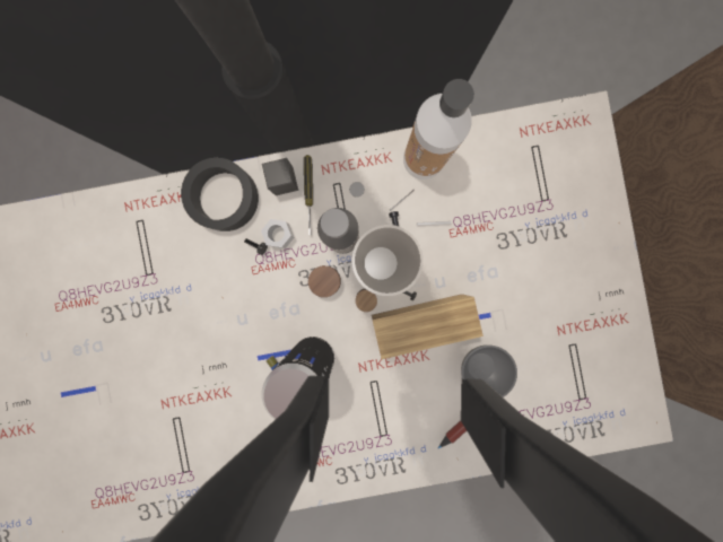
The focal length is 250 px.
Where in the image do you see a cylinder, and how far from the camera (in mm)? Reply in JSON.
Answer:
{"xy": [365, 300], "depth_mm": 354}

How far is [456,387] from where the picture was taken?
0.39m

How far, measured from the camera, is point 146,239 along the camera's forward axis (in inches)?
15.43

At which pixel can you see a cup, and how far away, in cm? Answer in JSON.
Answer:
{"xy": [388, 260], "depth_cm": 38.6}

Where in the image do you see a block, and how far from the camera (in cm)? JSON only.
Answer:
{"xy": [426, 325], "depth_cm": 34.6}

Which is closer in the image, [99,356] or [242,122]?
[99,356]

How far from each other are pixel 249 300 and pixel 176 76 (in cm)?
58.3

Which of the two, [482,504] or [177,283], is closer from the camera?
[177,283]

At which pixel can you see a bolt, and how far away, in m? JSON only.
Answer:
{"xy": [394, 218], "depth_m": 0.378}

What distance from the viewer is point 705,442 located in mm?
1260

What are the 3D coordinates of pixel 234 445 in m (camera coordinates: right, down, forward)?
(-0.195, 0.268, 0.391)

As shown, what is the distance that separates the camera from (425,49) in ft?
2.09

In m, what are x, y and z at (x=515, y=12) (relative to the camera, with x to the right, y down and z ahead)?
(0.767, -1.284, 1.267)

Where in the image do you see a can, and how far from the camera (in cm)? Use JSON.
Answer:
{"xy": [295, 373], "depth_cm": 26.9}

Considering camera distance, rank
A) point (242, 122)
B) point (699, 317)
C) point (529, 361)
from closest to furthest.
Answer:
point (529, 361) → point (699, 317) → point (242, 122)

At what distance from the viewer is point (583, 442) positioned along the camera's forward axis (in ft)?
1.27

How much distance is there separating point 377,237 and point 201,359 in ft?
1.08

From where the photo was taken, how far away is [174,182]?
39.2 centimetres

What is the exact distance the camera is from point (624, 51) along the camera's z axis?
126.4cm

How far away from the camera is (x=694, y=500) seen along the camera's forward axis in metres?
1.26

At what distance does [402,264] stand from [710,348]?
539mm

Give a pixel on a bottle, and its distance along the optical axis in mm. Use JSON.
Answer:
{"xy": [338, 228], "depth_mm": 272}

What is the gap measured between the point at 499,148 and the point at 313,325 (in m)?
0.39
